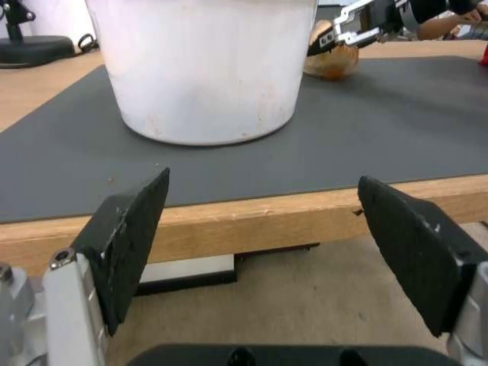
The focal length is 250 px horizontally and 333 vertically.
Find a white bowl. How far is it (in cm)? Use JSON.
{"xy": [203, 66], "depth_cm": 17.9}
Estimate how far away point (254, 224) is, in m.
0.167
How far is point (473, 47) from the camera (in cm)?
69.3
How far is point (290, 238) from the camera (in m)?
0.175
